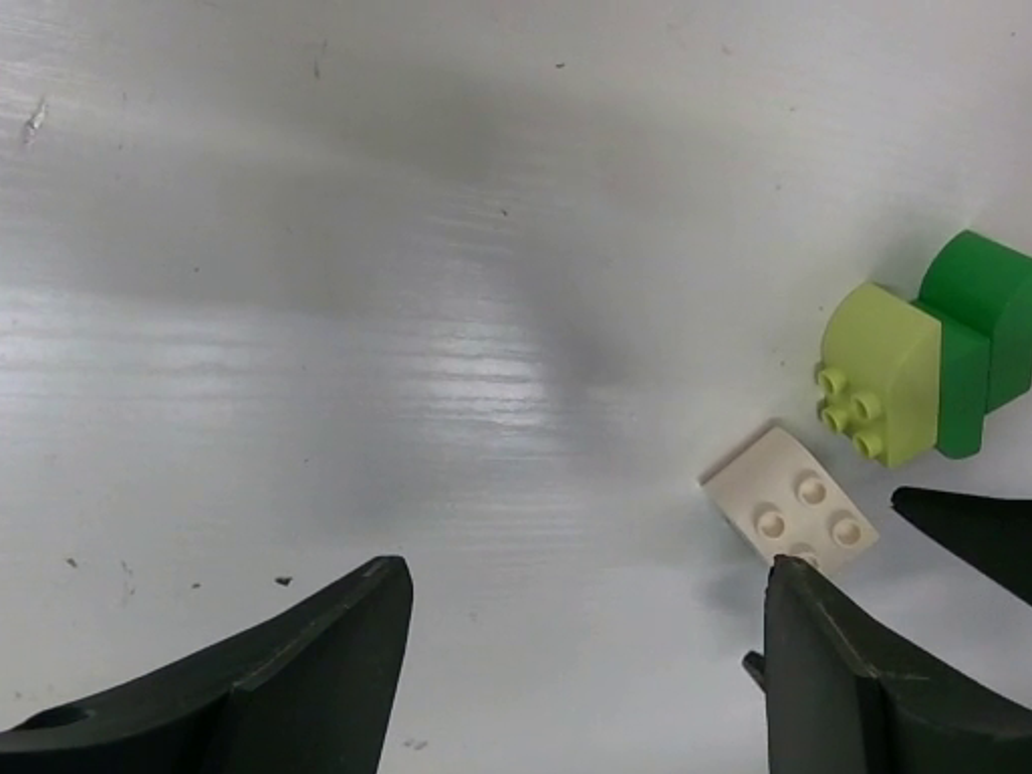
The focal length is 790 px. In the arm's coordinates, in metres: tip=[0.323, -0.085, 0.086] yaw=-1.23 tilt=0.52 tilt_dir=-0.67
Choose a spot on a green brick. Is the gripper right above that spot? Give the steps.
Green brick: at (986, 287)
Spot straight below the gripper: (442, 402)
Gap right in the image ≈ 0.161 m
Gap up in the image ≈ 0.015 m
Image right, in the arm's axes = (cos(yaw), sin(yaw)) = (cos(-1.23), sin(-1.23)) = (0.334, -0.942)
Image up, in the arm's axes = (-sin(yaw), cos(yaw)) = (0.942, 0.334)
Move = gap right · image right + gap up · image up = 0.161 · (0.334, -0.942) + 0.015 · (0.942, 0.334) = (0.068, -0.147) m
Target = tip + move = (0.323, -0.085) + (0.068, -0.147) = (0.391, -0.232) m
Distance to move = √(0.068² + (-0.147)²) = 0.162 m
Lined up (within 0.02 m)? 0.162 ≥ 0.02, so no
